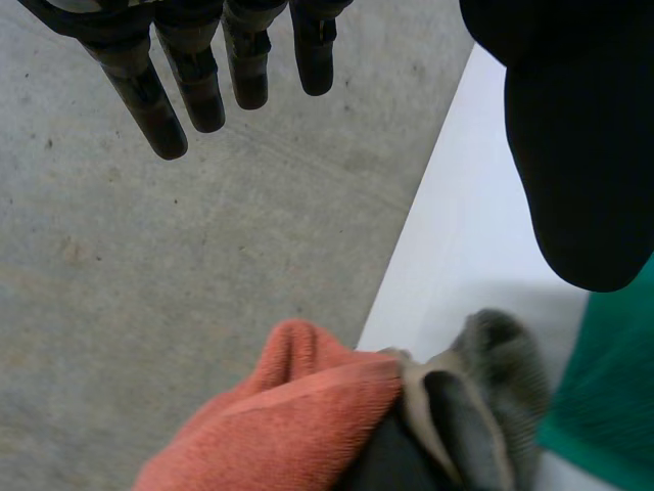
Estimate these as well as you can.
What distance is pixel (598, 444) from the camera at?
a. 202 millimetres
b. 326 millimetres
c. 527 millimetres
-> a.
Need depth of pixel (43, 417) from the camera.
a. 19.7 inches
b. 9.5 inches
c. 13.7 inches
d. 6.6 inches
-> a.
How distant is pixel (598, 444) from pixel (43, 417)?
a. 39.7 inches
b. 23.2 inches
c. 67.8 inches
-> b.
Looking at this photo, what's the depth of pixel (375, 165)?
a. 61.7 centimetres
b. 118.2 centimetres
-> a.
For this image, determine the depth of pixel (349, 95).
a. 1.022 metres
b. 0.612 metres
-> b.
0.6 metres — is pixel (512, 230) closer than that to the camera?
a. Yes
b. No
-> a.
